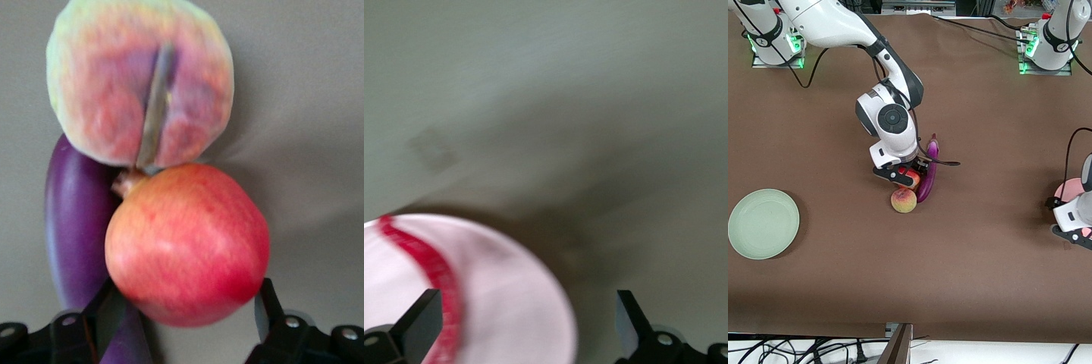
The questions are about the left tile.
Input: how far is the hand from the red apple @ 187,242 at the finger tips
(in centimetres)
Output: 6.1 centimetres
